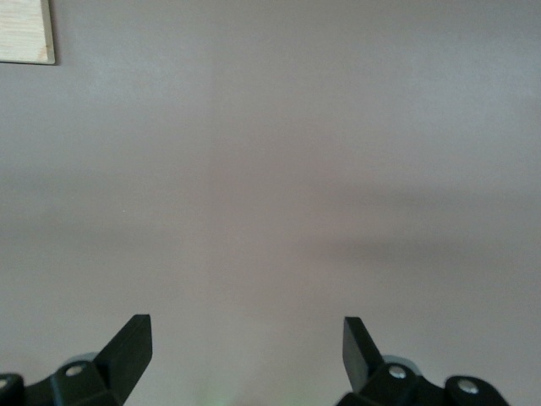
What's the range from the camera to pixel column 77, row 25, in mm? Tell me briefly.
Estimated at 463 mm.
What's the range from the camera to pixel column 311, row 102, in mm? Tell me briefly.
Roughly 492 mm from the viewpoint.
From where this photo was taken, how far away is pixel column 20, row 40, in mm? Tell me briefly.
It's 456 mm away.
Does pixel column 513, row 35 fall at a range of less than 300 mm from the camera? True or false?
False
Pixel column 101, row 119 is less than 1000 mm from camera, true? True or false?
True
